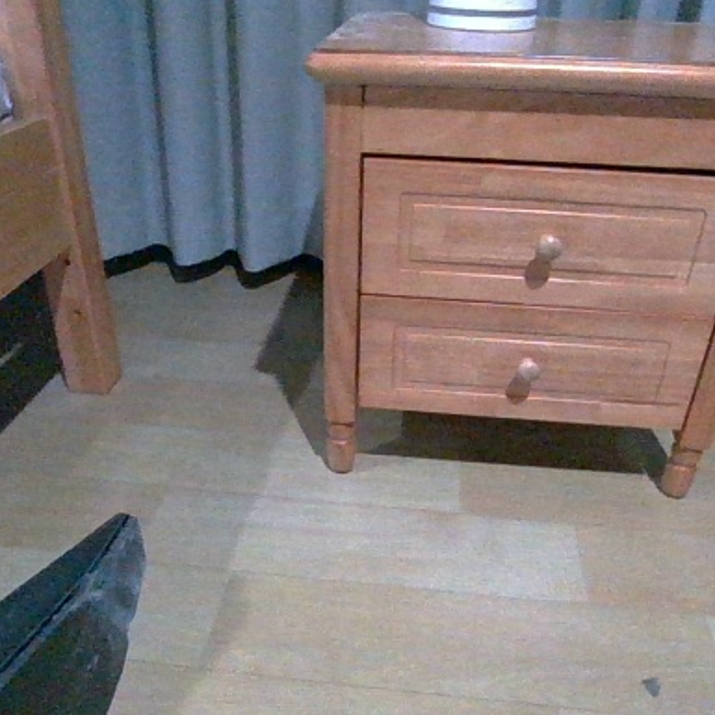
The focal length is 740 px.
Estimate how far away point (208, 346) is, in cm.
120.1
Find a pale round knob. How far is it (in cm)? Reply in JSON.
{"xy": [548, 249], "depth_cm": 71.6}
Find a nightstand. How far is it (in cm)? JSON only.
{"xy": [561, 195], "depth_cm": 69.7}
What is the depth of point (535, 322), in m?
0.76
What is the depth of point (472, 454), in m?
0.97
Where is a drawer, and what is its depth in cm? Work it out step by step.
Location: (457, 231)
Opposite edges: (551, 305), (560, 168)
Size in pixels = √((560 - 551)² + (305 - 168)²) = 137 px
Real size ≈ 13.5 cm
Distance = focal length × real size / size in pixels = 740 × 13.5 / 137 = 72.9 cm
